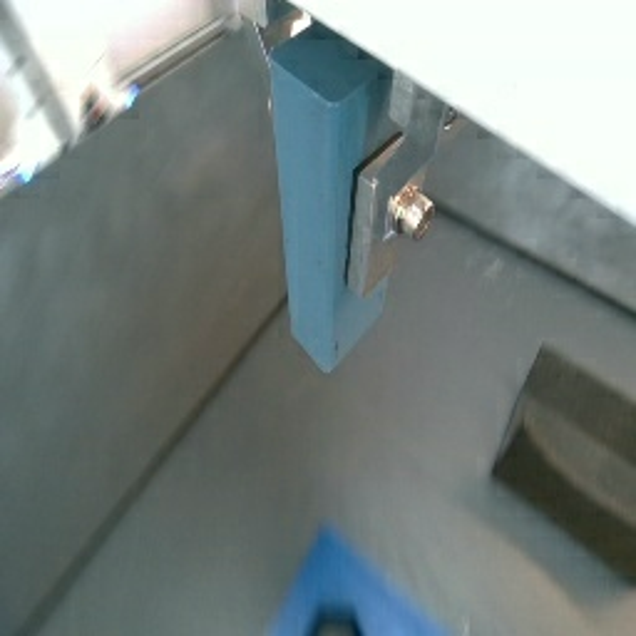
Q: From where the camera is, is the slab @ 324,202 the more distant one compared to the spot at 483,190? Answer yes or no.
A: no
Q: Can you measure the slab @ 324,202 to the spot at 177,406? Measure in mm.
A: approximately 302 millimeters
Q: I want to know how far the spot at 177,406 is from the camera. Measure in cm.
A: approximately 37.5 centimeters
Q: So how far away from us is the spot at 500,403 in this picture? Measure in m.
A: approximately 0.383 meters
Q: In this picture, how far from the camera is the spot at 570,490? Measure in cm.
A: approximately 29.4 centimeters
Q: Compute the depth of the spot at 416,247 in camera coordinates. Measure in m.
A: approximately 0.490 meters
